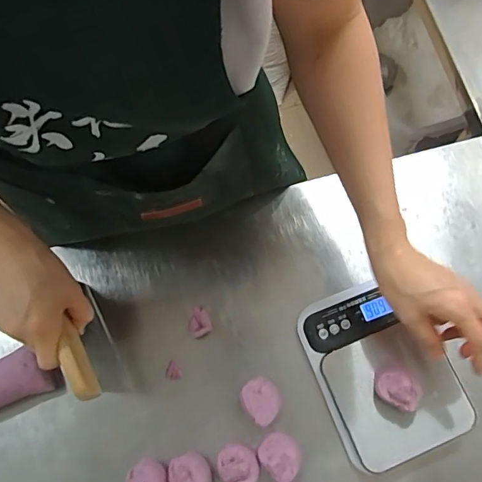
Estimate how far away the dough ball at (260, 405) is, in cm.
51.1
